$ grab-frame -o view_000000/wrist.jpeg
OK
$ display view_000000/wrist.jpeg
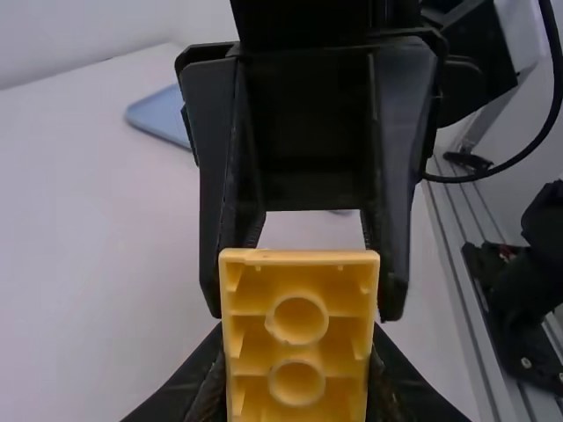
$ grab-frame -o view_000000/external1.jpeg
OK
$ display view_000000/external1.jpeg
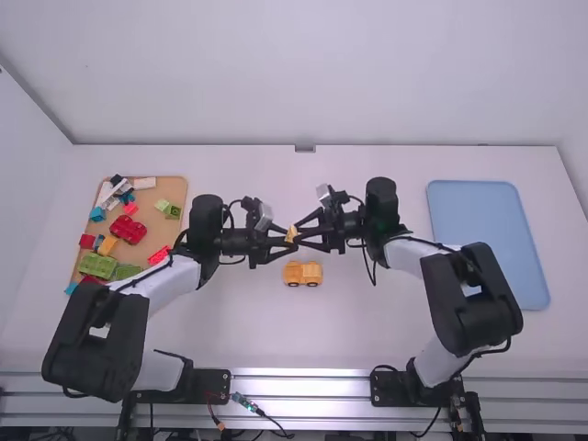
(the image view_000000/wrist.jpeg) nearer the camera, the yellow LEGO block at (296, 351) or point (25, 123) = the yellow LEGO block at (296, 351)
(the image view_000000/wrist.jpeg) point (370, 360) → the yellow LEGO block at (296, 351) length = 1.6 centimeters
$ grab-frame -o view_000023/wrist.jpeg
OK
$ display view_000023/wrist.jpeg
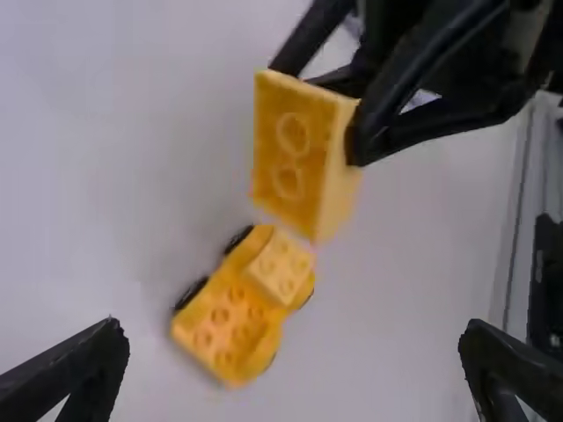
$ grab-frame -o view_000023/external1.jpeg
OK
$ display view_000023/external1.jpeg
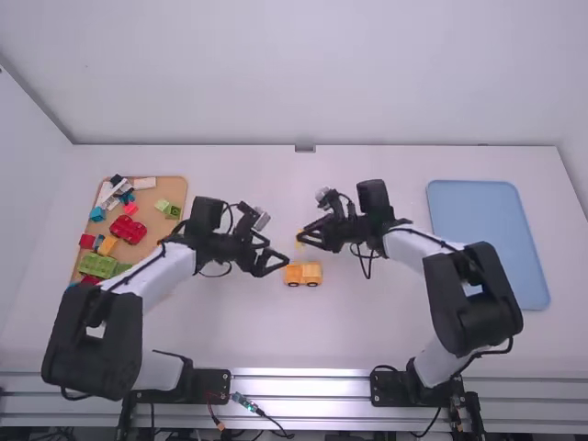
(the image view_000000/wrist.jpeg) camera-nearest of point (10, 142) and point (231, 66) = point (231, 66)
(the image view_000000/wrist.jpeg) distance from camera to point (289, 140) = 13.5 centimeters
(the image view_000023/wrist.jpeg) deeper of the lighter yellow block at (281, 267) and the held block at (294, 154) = the lighter yellow block
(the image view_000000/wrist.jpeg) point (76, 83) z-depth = 54.8 centimeters
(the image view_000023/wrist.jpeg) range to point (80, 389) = 8.1 centimeters
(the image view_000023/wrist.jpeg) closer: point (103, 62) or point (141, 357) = point (141, 357)
